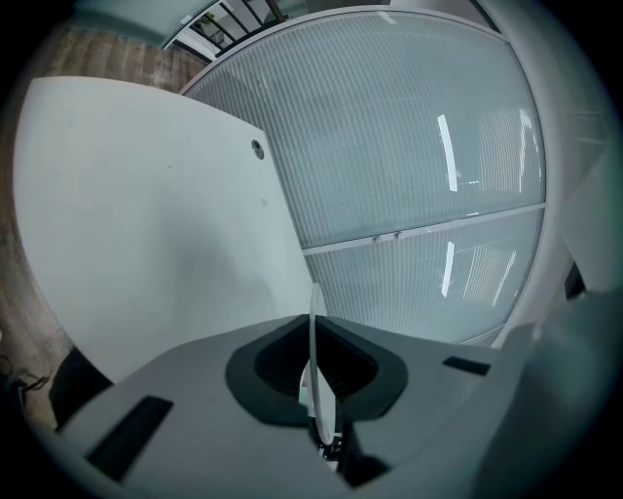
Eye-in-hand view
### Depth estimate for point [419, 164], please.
47.6 centimetres

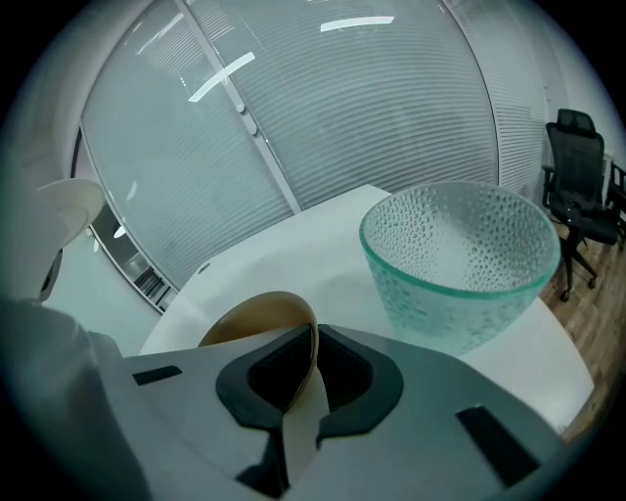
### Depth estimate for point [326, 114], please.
40.4 centimetres

